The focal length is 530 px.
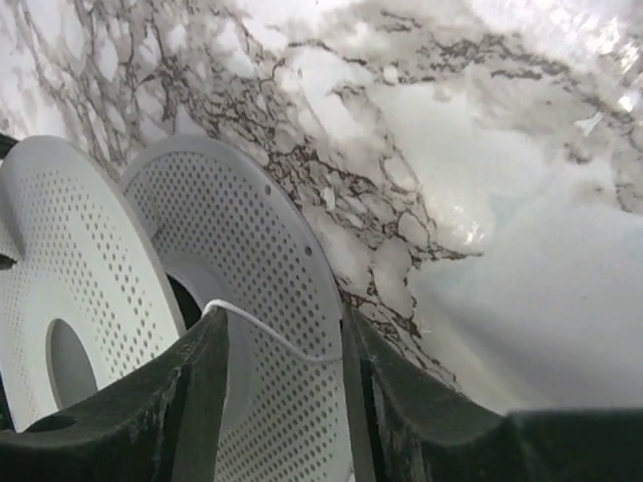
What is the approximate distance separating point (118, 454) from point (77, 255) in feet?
0.45

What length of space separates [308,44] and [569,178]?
0.10 meters

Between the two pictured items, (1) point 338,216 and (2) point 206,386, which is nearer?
(2) point 206,386

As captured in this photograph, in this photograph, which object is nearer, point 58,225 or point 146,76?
point 58,225

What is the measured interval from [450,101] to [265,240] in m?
0.09

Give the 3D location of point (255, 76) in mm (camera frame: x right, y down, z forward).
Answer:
(-26, -64, 204)

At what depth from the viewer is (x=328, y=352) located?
0.638 feet

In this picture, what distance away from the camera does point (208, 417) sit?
0.367 ft

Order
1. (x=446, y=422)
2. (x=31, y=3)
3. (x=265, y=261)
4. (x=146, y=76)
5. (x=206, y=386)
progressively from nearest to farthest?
(x=446, y=422) → (x=206, y=386) → (x=265, y=261) → (x=146, y=76) → (x=31, y=3)

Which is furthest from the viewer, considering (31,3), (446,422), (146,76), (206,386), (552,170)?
(31,3)

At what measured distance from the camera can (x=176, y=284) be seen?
9.90 inches

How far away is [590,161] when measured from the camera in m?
0.13

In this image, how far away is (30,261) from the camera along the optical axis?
214 mm

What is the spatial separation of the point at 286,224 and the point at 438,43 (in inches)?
3.31

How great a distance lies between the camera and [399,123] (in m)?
0.16

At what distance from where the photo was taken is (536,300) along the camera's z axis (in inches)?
5.59

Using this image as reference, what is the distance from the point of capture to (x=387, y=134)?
0.17 meters

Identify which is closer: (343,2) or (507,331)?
(507,331)

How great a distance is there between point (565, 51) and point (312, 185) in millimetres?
92

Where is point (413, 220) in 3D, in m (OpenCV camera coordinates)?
(0.028, -0.006, 0.165)

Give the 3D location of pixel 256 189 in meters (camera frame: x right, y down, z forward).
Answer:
(-0.026, -0.020, 0.209)

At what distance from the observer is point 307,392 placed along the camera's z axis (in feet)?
0.67
